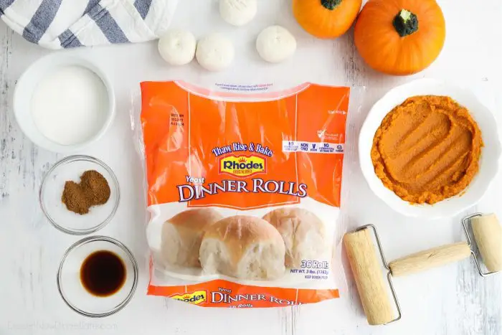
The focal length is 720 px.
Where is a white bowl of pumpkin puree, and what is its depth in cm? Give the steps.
Position in the image: (429, 149)
Opposite edges: (359, 140), (498, 158)
Apparent size = √((498 − 359)² + (158 − 140)²) = 140 px
True size ≈ 16.0 cm
Distance = focal length × true size ÷ apparent size = 720 × 16.0 ÷ 140 = 82.3 cm
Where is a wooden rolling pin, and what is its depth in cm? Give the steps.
Position in the image: (368, 277)
Opposite edges: (355, 232), (382, 323)
Apparent size = √((382 − 355)² + (323 − 232)²) = 95 px
True size ≈ 10.9 cm
Distance = focal length × true size ÷ apparent size = 720 × 10.9 ÷ 95 = 82.6 cm
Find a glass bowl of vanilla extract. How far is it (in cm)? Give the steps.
Position in the image: (97, 276)
Opposite edges: (70, 308), (124, 245)
Apparent size = √((124 − 70)² + (308 − 245)²) = 83 px
True size ≈ 9.6 cm
Distance = focal length × true size ÷ apparent size = 720 × 9.6 ÷ 83 = 83.3 cm
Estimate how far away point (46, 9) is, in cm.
81.5
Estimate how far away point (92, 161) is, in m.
0.838
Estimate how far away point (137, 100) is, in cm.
84.0
